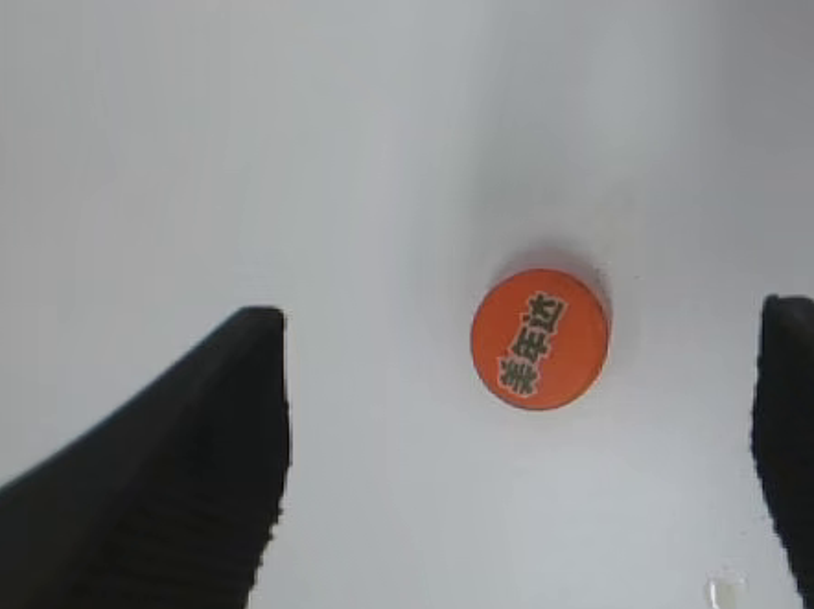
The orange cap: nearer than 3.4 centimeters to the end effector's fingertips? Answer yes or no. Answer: No
